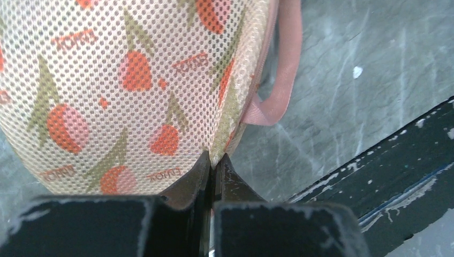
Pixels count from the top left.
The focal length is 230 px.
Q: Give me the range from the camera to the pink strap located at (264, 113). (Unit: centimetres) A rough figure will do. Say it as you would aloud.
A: sixteen centimetres
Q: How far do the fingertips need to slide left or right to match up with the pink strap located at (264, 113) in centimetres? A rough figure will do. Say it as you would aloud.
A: three centimetres to the right
